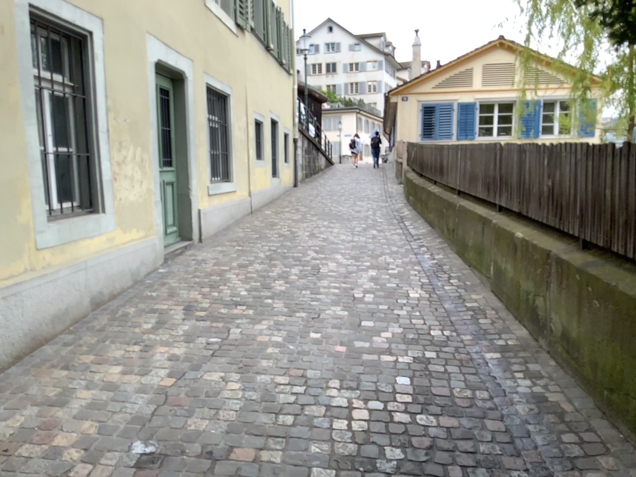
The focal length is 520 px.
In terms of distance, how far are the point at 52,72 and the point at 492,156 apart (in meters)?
3.73

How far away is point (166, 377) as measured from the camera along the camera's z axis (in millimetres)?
3059

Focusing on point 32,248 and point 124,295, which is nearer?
point 32,248

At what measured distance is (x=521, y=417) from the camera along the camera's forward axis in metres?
2.72

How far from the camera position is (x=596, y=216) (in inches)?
113

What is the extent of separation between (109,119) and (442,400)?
11.1ft

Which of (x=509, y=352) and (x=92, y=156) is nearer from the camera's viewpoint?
(x=509, y=352)

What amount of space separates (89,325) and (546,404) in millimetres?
3073

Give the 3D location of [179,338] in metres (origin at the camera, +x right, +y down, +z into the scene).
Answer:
(-0.93, 0.69, 3.66)

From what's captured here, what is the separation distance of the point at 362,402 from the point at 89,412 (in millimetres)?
1417

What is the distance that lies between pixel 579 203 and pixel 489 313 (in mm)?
1405

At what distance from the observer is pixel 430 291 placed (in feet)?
16.1

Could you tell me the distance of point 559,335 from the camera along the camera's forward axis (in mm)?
3246

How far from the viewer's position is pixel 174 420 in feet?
8.61

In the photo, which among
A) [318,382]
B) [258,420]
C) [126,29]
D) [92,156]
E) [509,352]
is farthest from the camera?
[126,29]

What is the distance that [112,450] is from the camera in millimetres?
2355

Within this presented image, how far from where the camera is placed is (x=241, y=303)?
4445mm

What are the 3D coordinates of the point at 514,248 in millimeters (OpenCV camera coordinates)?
(1572, 76, 4082)

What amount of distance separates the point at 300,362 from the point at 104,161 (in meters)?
2.38

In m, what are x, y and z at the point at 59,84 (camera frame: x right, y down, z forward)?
(-1.95, -1.19, 4.03)

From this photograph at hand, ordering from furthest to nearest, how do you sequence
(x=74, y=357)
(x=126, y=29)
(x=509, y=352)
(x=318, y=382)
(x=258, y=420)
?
(x=126, y=29) → (x=509, y=352) → (x=74, y=357) → (x=318, y=382) → (x=258, y=420)

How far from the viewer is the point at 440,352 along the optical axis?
3.52m
